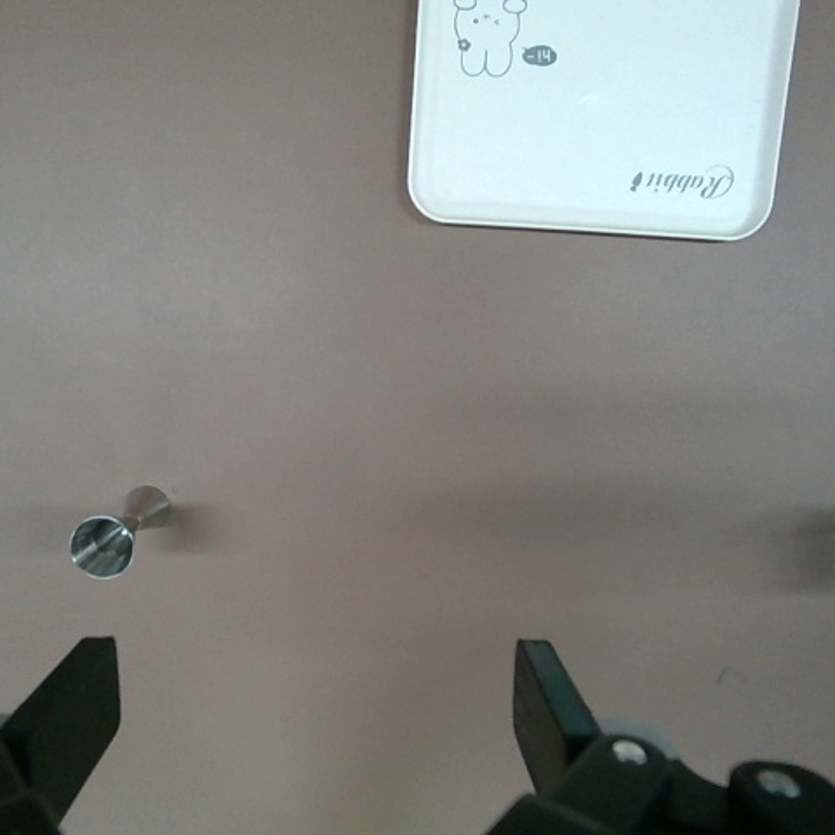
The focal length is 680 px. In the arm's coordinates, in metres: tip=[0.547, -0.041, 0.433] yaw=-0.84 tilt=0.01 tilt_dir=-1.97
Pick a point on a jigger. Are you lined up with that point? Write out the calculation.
Jigger: at (103, 538)
Spot straight below the gripper: (346, 449)
Gap right in the picture ≈ -0.180 m
Gap up in the picture ≈ -0.049 m
Picture right, in the arm's axes = (cos(yaw), sin(yaw)) = (cos(-0.84), sin(-0.84)) = (0.667, -0.745)
Picture up, in the arm's axes = (-sin(yaw), cos(yaw)) = (0.745, 0.667)
Move = gap right × picture right + gap up × picture up = -0.180 × (0.667, -0.745) + (-0.049) × (0.745, 0.667) = (-0.157, 0.101) m
New position = tip + move = (0.547, -0.041) + (-0.157, 0.101) = (0.390, 0.060) m
Length of the move = √((-0.157)² + 0.101²) = 0.187 m
Lined up (within 0.02 m)? 0.187 ≥ 0.02, so no
